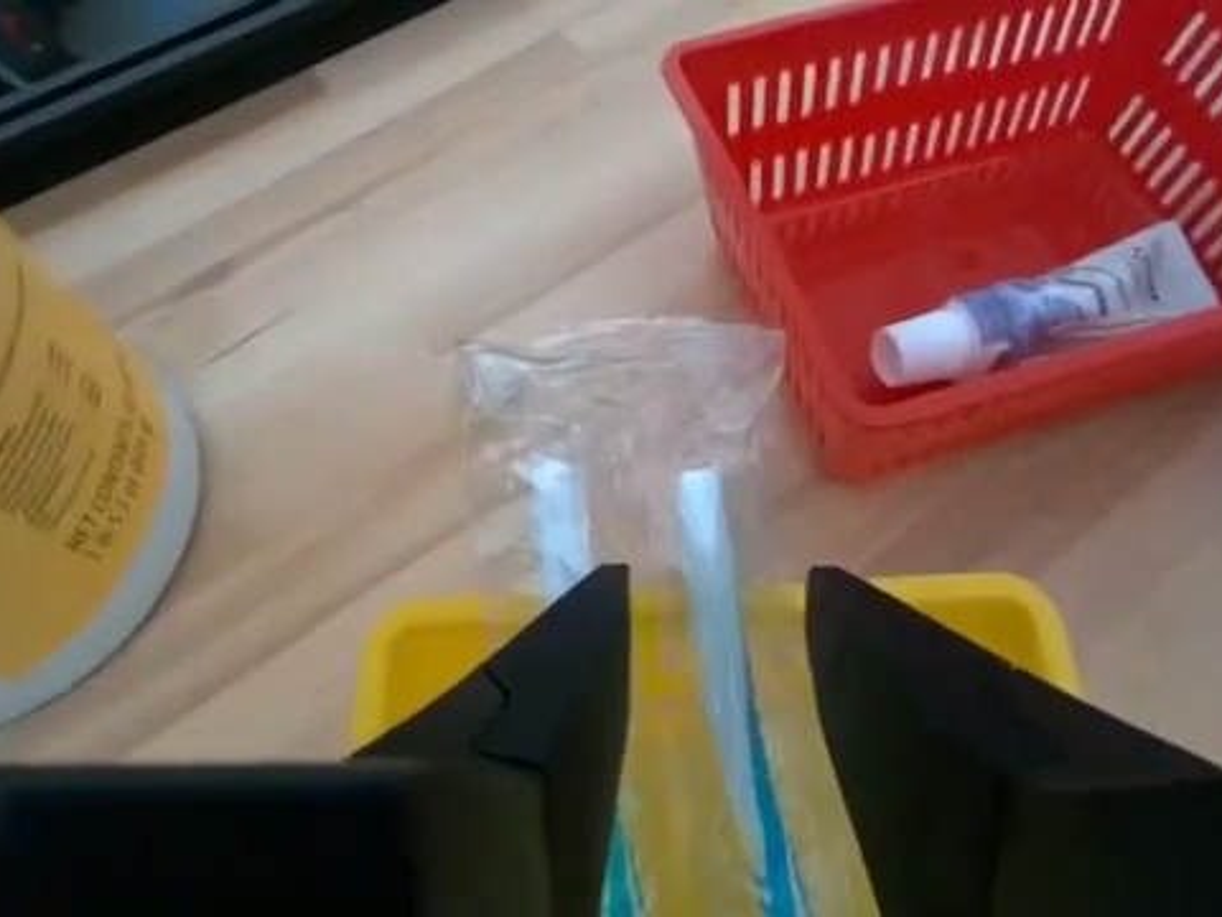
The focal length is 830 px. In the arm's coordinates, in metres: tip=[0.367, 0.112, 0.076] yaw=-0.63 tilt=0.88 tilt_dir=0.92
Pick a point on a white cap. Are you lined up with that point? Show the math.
White cap: pixel (927, 347)
Spot straight below the gripper: (724, 611)
Error right in the image ≈ 0.056 m
Error up in the image ≈ 0.083 m
Image right, in the arm's axes = (cos(yaw), sin(yaw)) = (cos(-0.63), sin(-0.63)) = (0.808, -0.589)
Image up, in the arm's axes = (-sin(yaw), cos(yaw)) = (0.589, 0.808)
Move = error right · image right + error up · image up = 0.056 · (0.808, -0.589) + 0.083 · (0.589, 0.808) = (0.094, 0.034) m
Goal = tip + move = (0.367, 0.112) + (0.094, 0.034) = (0.461, 0.146) m
Distance to move = √(0.094² + 0.034²) = 0.100 m
Lined up (within 0.02 m)? 0.100 ≥ 0.02, so no
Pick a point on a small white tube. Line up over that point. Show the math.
Small white tube: pixel (1136, 284)
Spot straight below the gripper: (724, 611)
Error right in the image ≈ 0.115 m
Error up in the image ≈ 0.106 m
Image right, in the arm's axes = (cos(yaw), sin(yaw)) = (cos(-0.63), sin(-0.63)) = (0.808, -0.589)
Image up, in the arm's axes = (-sin(yaw), cos(yaw)) = (0.589, 0.808)
Move = error right · image right + error up · image up = 0.115 · (0.808, -0.589) + 0.106 · (0.589, 0.808) = (0.155, 0.018) m
Goal = tip + move = (0.367, 0.112) + (0.155, 0.018) = (0.522, 0.130) m
Distance to move = √(0.155² + 0.018²) = 0.156 m
Already lined up (within 0.02 m)? 0.156 ≥ 0.02, so no
